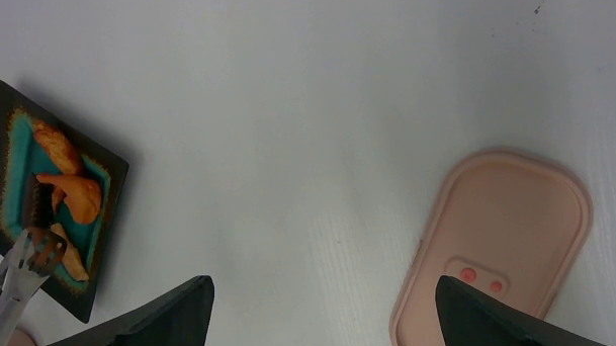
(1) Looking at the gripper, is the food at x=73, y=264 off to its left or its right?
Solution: Left.
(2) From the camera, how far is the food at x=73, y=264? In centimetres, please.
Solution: 44.7 cm.
